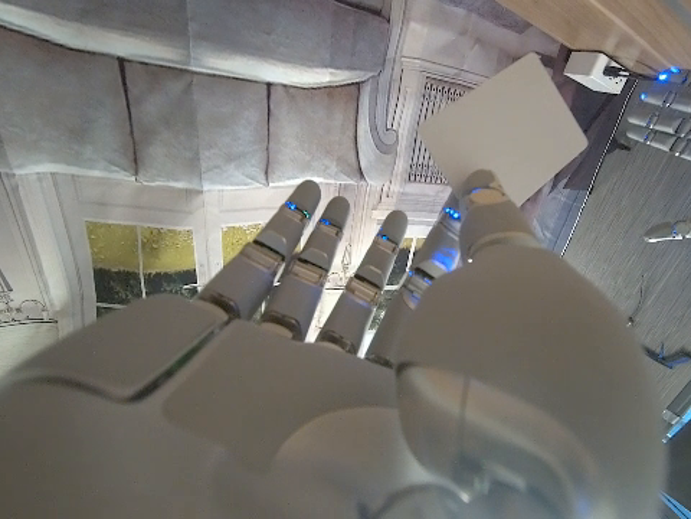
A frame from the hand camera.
Of pixel (105, 28) and pixel (531, 42), which sits deeper in the scene? Tell me briefly.
Answer: Probably pixel (531, 42).
depth from camera for pixel (146, 250)
No need to be exact. Tell me briefly.
Answer: Looks like 551 mm.
From this vantage point, how far off is pixel (195, 180)? No need to be exact. Tell me briefly.
Answer: Estimated at 523 mm.
